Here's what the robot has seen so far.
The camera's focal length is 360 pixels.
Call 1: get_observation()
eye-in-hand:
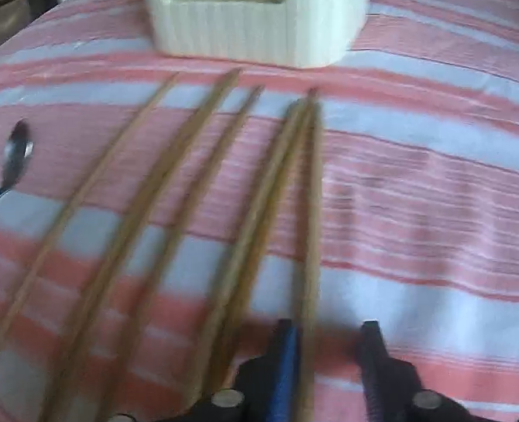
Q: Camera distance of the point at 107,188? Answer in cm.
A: Maybe 18.1 cm.
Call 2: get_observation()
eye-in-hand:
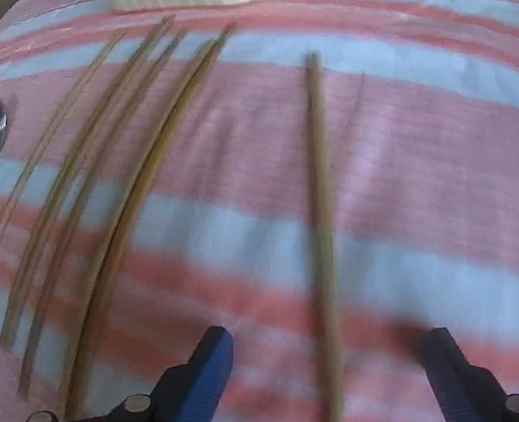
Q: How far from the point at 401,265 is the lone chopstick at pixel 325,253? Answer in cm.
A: Roughly 2.9 cm in a straight line.
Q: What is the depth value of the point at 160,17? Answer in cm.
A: It's 24.2 cm away.
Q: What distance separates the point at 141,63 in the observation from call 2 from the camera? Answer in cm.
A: I'd estimate 21.8 cm.
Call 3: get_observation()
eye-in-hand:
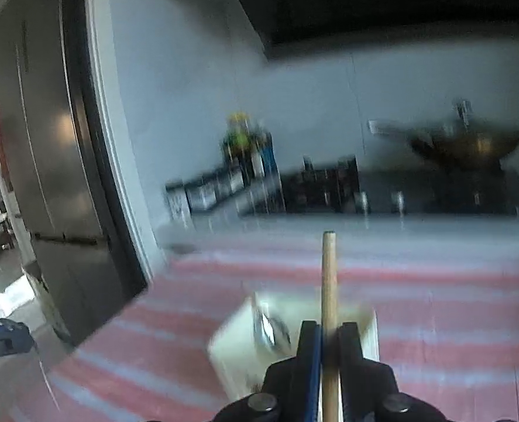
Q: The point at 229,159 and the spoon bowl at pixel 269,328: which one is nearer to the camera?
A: The spoon bowl at pixel 269,328 is nearer.
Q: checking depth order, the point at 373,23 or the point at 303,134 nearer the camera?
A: I'd say the point at 373,23.
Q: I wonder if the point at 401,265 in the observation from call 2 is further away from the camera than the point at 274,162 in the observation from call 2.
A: no
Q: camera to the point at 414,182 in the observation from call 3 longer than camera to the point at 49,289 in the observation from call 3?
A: no
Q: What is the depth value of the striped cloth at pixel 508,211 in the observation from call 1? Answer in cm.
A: That's 14.6 cm.
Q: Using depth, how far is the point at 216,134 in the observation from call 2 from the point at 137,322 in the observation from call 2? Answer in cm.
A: approx 9.3 cm
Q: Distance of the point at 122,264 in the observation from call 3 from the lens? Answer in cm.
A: Estimated at 109.1 cm.
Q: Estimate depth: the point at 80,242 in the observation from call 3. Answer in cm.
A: It's 121.8 cm away.
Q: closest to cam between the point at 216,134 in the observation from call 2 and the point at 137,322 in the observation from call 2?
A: It looks like the point at 137,322 in the observation from call 2 is nearer.
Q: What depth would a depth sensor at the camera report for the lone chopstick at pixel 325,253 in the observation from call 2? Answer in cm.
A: About 13.3 cm.
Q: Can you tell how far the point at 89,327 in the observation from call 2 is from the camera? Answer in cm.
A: It's roughly 14.5 cm from the lens.
